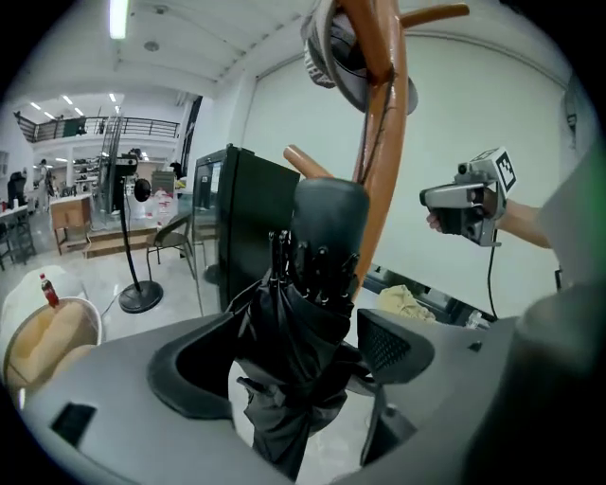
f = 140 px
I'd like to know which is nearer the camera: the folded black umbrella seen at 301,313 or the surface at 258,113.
the folded black umbrella seen at 301,313
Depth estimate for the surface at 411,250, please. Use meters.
approx. 0.72 m
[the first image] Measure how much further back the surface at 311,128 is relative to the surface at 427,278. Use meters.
approx. 0.28 m
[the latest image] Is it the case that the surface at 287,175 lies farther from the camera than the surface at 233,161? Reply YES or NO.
YES
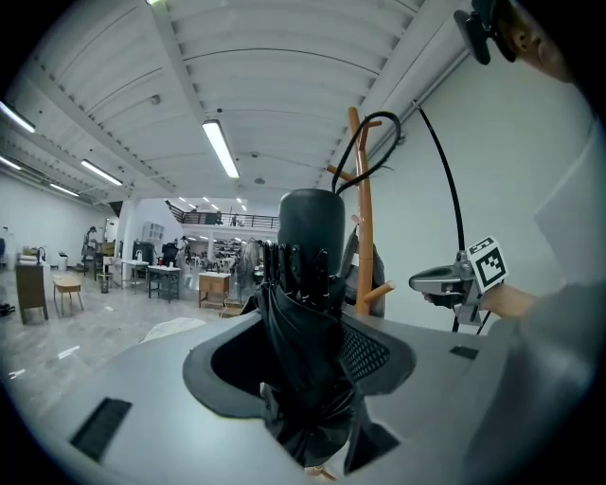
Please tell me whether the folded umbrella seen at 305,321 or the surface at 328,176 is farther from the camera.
the surface at 328,176
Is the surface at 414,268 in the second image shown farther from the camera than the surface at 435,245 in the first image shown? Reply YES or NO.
YES
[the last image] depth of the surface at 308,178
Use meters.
approx. 2.72 m
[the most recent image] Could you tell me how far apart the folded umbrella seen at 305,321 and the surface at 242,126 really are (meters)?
approx. 2.17 m
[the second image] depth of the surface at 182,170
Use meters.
approx. 2.23 m
